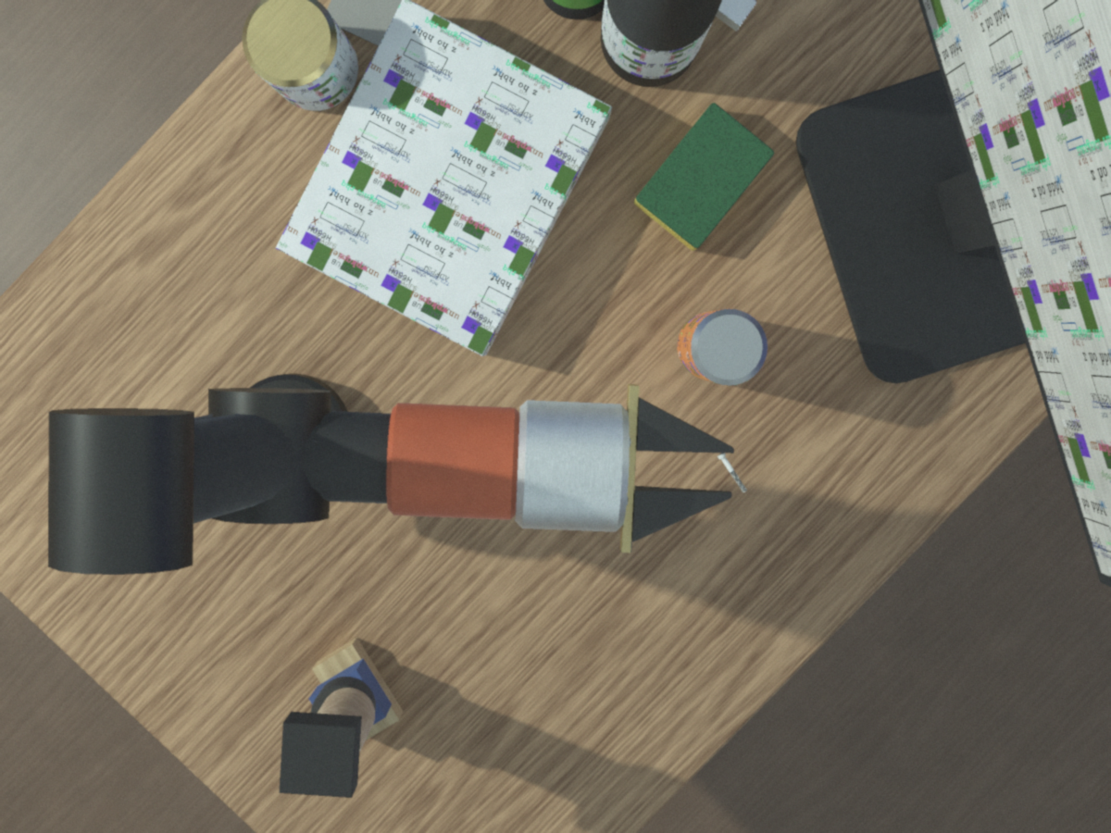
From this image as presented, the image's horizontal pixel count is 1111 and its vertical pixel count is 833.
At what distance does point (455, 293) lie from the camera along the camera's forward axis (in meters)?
1.144

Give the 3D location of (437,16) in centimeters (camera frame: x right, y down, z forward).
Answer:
(-8.6, -29.2, 113.4)

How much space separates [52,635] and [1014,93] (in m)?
0.816

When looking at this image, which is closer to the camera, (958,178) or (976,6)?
(976,6)

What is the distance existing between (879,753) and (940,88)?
39.07 inches

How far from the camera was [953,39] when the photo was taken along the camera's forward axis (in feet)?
3.269

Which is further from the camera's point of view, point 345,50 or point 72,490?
point 345,50

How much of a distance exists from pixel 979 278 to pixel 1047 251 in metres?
0.248

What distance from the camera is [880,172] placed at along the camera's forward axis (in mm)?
1191

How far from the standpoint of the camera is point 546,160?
44.84 inches

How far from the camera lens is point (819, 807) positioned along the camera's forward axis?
1.919 meters

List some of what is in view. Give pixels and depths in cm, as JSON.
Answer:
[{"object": "box", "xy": [444, 177], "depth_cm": 114.0}, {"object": "block", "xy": [734, 12], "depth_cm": 117.3}]

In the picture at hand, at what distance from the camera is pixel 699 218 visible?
45.96 inches

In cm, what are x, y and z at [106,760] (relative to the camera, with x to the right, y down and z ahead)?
(-55.3, 42.4, 191.8)

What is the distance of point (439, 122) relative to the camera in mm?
1138

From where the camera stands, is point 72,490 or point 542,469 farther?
point 542,469

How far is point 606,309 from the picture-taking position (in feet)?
3.958

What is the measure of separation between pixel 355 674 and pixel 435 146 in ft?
1.289
